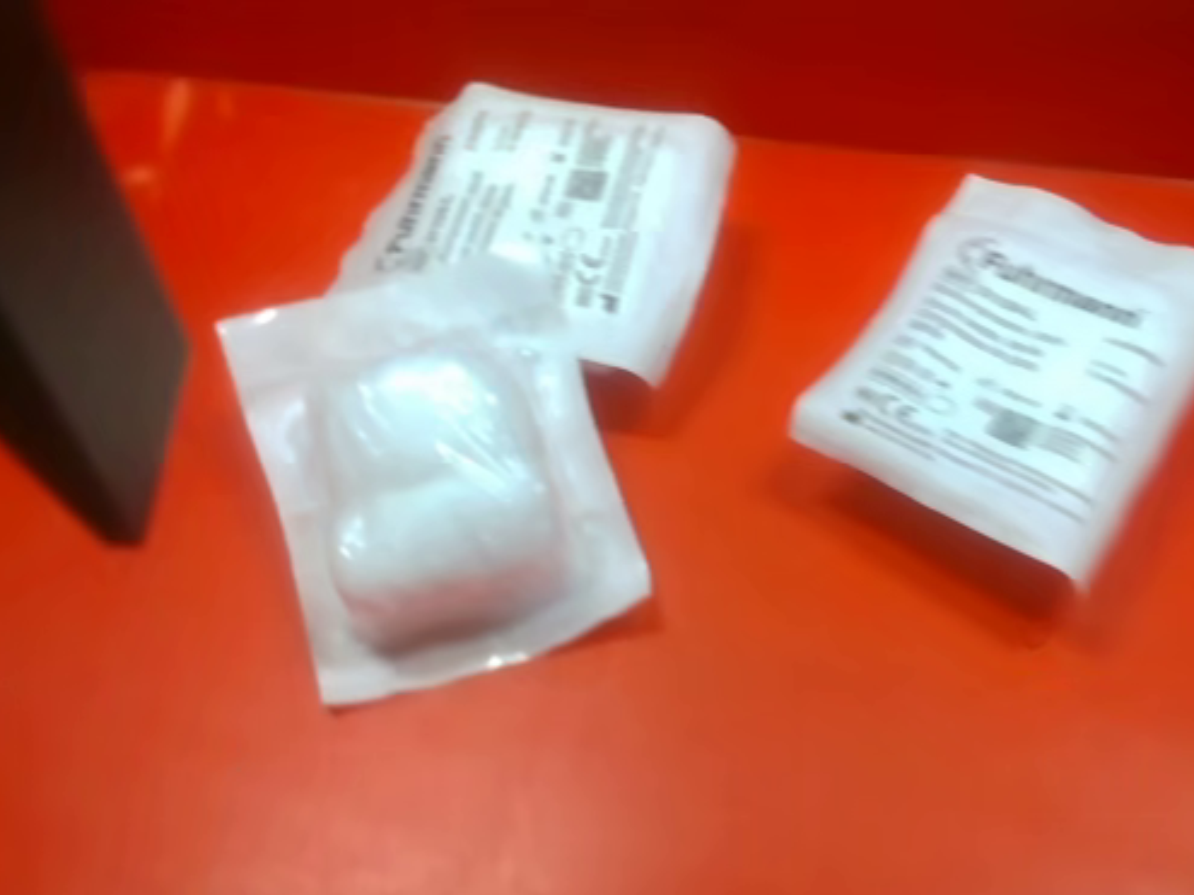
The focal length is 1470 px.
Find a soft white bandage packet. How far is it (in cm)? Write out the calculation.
Pixel: (1028, 367)
Edges: (901, 279), (1164, 446)
Apparent span = √((1164 - 901)² + (446 - 279)²) = 312 px
Real span ≈ 6.7 cm
Distance from the camera = focal length × real span / apparent span = 1470 × 6.7 / 312 = 31.6 cm
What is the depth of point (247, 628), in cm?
30.9
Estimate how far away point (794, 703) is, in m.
0.298
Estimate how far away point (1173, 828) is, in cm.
28.2
